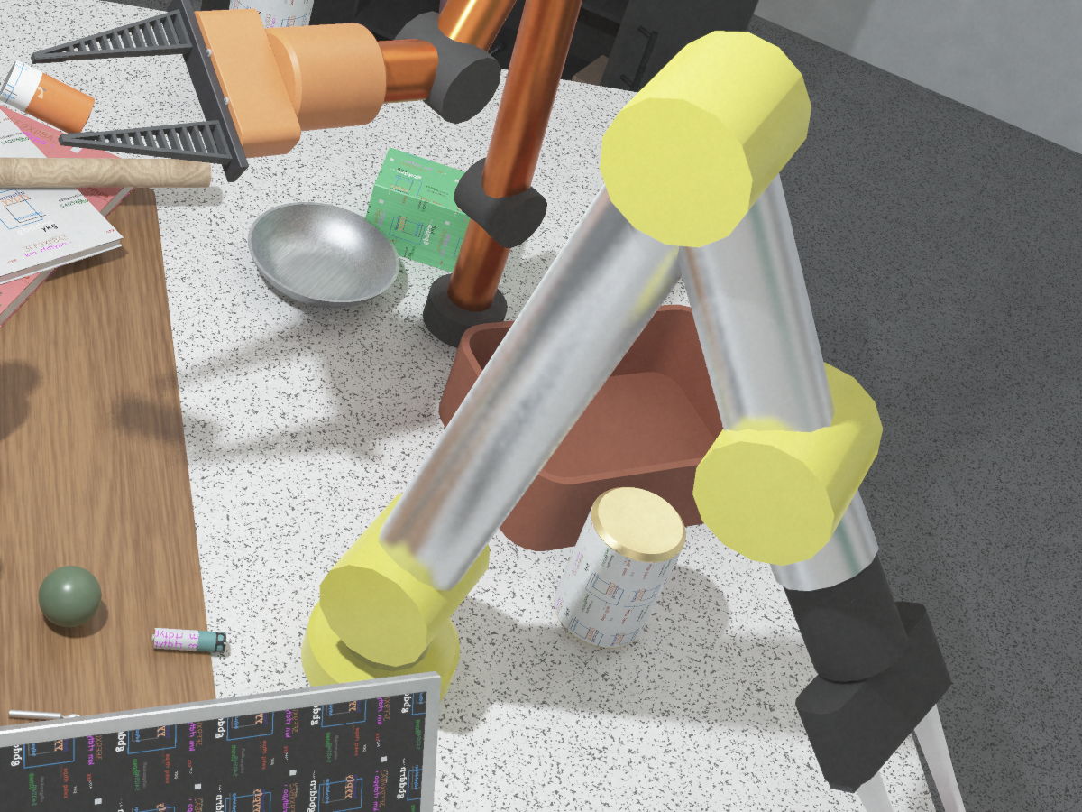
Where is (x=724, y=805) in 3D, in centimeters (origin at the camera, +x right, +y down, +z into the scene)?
(13.3, 29.0, 131.5)

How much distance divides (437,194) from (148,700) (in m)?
0.584

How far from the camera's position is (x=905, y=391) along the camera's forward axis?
3.189 metres

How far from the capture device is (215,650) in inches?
50.40

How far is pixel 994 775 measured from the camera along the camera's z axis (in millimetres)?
2593

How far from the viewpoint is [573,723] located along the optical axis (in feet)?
4.369

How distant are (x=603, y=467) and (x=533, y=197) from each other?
235 millimetres

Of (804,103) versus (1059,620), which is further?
(1059,620)

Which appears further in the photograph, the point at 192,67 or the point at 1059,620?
the point at 1059,620

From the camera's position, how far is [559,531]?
143.8 cm

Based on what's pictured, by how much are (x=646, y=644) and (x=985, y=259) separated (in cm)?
235.1

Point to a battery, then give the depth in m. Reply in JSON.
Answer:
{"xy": [46, 98], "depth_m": 1.066}

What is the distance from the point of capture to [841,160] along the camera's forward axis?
3688mm

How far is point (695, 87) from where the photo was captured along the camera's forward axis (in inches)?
36.08

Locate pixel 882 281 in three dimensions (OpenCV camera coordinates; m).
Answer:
(0.644, -0.236, 3.415)

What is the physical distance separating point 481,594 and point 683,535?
167mm

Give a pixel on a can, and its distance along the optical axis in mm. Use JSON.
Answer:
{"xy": [618, 567], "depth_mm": 1328}

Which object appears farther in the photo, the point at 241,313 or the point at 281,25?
the point at 281,25

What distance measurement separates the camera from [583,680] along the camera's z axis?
4.473 ft
